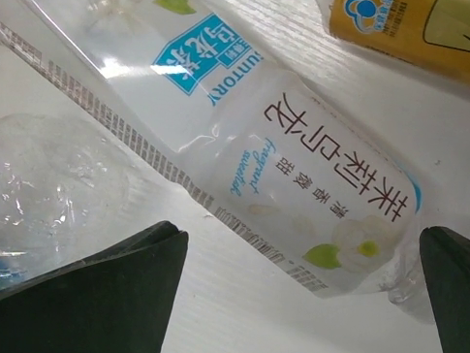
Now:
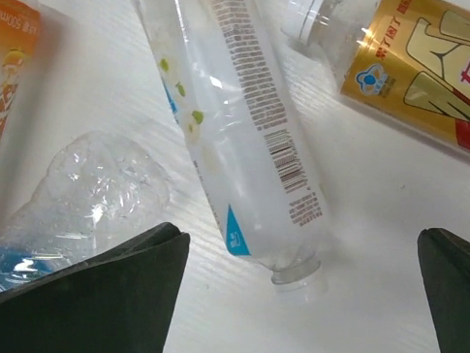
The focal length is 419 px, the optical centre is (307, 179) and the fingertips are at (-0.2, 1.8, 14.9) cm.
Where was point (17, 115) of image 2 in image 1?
out of view
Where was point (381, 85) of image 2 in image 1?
[385, 16]
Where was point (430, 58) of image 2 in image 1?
out of view
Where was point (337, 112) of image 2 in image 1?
[339, 63]
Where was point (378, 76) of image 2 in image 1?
[379, 0]
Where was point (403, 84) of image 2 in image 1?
[420, 11]
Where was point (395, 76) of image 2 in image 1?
out of view
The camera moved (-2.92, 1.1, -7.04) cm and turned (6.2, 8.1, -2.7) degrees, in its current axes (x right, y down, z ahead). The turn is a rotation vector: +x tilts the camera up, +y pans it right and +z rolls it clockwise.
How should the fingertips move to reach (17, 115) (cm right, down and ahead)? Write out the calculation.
Match in image 1: out of view, so can't triangulate
Depth ≈ 26.3 cm
Right of the camera ≈ -18.4 cm
Down from the camera ≈ -4.0 cm
From the fingertips = (right, down, depth) - fingertips = (-18.4, -4.0, 26.3) - (-0.2, 1.8, 14.9) = (-18.2, -5.8, 11.4) cm
Would closing now pinch that exact spot? no
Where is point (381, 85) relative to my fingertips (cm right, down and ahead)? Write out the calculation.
Match in image 1: (385, 16)
Lens distortion: small
Corrected for the turn = (385, 16) rotated by (-6.2, -8.1, 2.7) degrees = (329, 71)
Parallax in x = 329 - 381 = -52 px
Pixels from centre = 329 - 307 = 22 px
Depth = (focal length * move right - pixels from centre * move ahead) / parallax = (419 * (-2.92) - 22 * (-7.04)) / (-52) = (-1223.48 - (-154.88)) / (-52) = -1068.6 / (-52) = 20.5 cm
Right of the camera = (x - centre x) * depth / focal length = (381 - 307) * 20.5 / 419 = 3.6 cm
Down from the camera = (y - centre y) * depth / focal length = (85 - 179) * 20.5 / 419 = -4.6 cm
From the fingertips = (right, down, depth) - fingertips = (3.6, -4.6, 20.5) - (-0.2, 1.8, 14.9) = (3.8, -6.4, 5.6) cm
Would closing now pinch that exact spot? no
